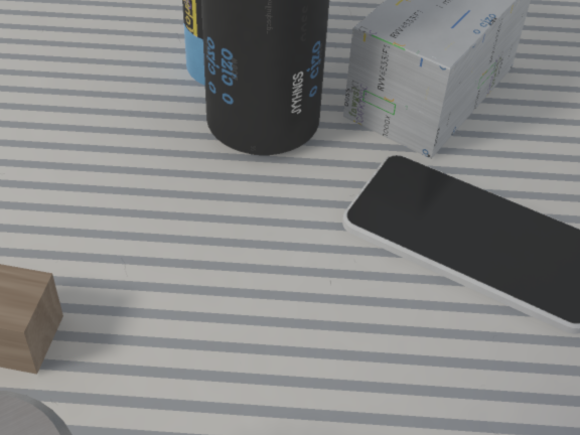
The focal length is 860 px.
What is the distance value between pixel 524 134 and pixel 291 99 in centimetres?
17.0

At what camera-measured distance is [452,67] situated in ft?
1.690

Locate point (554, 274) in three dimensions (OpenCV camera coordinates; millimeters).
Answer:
(150, 32, 497)

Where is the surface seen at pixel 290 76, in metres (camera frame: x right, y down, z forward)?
(0.000, -0.084, 0.513)

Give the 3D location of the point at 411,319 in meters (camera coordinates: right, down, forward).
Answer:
(0.067, 0.056, 0.482)

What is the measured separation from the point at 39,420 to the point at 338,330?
0.202 metres

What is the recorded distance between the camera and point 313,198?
54.1cm

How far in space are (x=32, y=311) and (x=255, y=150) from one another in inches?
7.34

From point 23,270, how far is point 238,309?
11.7cm

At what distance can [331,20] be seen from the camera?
67.0 cm

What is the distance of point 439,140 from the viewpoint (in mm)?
564

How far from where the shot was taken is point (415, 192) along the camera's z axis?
0.536 meters

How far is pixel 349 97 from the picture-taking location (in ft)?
1.894

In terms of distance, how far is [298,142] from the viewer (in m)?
0.559

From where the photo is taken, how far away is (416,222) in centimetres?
52.0

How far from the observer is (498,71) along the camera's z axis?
0.610 m
